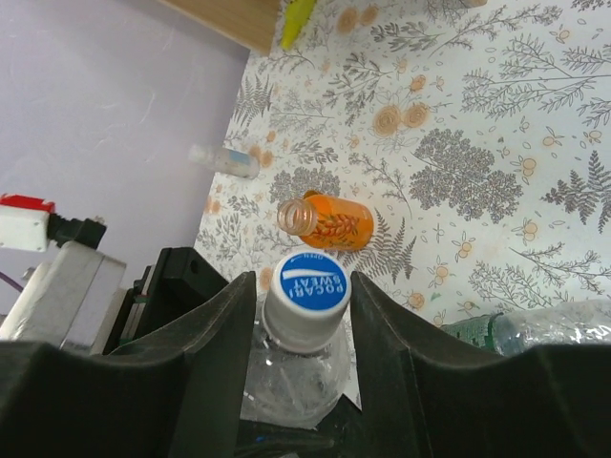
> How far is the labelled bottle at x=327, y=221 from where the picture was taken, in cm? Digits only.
41
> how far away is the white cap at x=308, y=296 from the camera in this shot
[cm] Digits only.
13
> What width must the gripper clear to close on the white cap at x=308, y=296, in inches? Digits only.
1
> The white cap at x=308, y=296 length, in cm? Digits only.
4
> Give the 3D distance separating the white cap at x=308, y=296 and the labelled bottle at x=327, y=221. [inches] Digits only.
11
